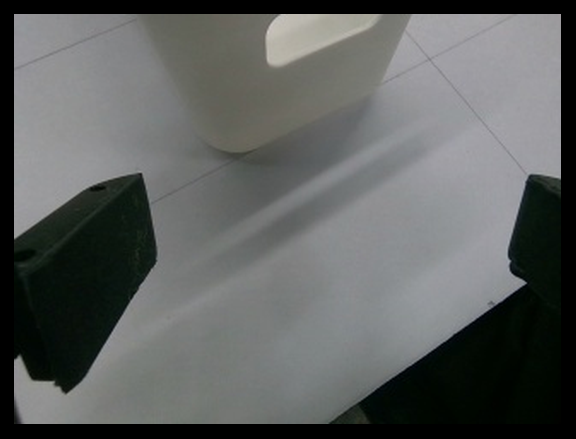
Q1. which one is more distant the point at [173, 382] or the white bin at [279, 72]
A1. point at [173, 382]

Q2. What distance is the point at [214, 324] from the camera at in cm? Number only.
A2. 14.2

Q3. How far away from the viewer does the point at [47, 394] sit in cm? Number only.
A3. 13.6

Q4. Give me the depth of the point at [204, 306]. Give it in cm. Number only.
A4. 14.4

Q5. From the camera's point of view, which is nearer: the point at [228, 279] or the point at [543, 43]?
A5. point at [228, 279]

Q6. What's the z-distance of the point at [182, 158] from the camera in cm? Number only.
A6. 16.4

